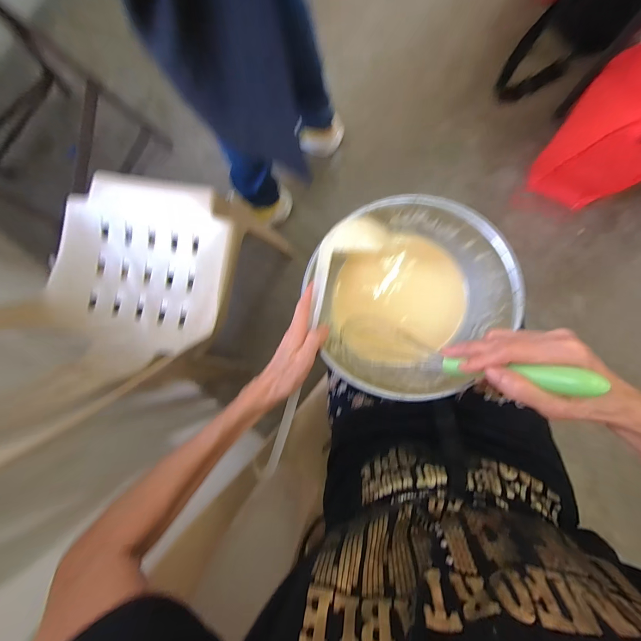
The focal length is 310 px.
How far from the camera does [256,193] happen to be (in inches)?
31.85

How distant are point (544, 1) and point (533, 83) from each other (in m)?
0.25

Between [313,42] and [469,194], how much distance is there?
1.919ft

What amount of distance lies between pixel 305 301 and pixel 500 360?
21.3 centimetres

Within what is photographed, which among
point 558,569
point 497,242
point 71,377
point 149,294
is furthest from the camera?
point 149,294

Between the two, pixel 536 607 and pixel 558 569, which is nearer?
pixel 536 607

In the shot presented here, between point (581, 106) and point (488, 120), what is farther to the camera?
point (488, 120)

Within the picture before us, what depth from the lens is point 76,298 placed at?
67.3cm

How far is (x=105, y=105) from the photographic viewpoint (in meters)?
0.99

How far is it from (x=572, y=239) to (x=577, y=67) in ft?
1.69

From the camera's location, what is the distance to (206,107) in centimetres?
56.4

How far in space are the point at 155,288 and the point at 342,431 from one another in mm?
481

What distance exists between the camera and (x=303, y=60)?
69.9 centimetres

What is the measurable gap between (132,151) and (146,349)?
0.83 meters

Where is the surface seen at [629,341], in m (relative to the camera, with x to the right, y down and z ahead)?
(0.904, 0.062, 0.902)

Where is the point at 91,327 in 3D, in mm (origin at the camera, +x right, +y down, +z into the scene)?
(-494, 15, 667)

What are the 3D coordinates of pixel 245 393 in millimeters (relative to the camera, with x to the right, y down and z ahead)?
(-85, 83, 349)

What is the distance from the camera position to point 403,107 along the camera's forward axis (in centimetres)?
101.7

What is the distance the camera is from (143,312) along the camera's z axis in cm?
64.9

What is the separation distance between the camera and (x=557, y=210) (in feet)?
3.02

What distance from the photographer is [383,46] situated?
3.379 feet

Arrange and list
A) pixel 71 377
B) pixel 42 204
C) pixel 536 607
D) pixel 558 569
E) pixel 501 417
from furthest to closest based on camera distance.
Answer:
pixel 42 204 → pixel 71 377 → pixel 501 417 → pixel 558 569 → pixel 536 607

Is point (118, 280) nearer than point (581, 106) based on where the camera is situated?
Yes
